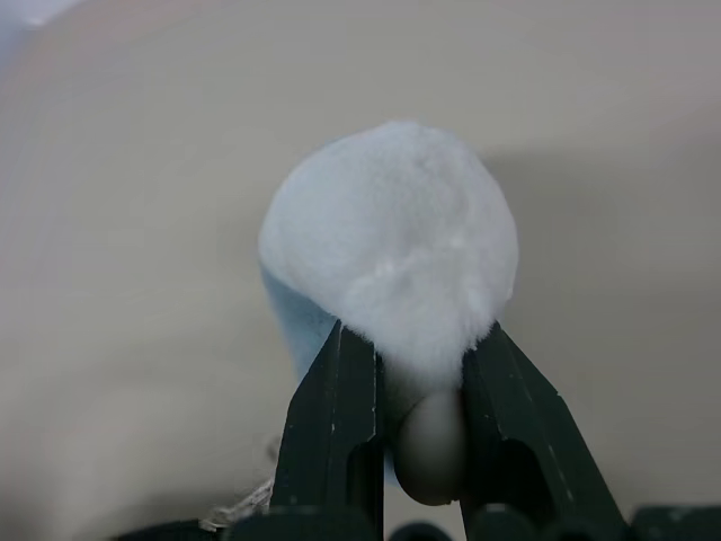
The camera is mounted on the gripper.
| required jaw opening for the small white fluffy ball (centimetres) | 5.3 |
